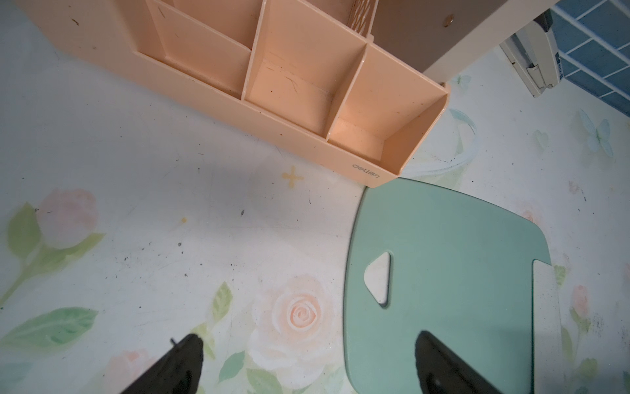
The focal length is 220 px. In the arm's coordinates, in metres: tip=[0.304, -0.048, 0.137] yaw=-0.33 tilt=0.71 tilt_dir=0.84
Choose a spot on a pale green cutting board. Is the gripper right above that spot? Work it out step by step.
Pale green cutting board: pixel (464, 249)
Spot straight below the gripper: (267, 284)
Error right in the image ≈ 0.264 m
Error up in the image ≈ 0.029 m
Image right, in the arm's axes = (cos(yaw), sin(yaw)) = (cos(-0.33), sin(-0.33)) = (0.946, -0.324)
Image up, in the arm's axes = (-sin(yaw), cos(yaw)) = (0.324, 0.946)
Move = error right × image right + error up × image up = 0.264 × (0.946, -0.324) + 0.029 × (0.324, 0.946) = (0.259, -0.058) m
Goal = tip + move = (0.304, -0.048) + (0.259, -0.058) = (0.563, -0.106) m
Length of the move = √(0.259² + (-0.058)²) = 0.265 m
Lined up (within 0.02 m)? 0.265 ≥ 0.02, so no
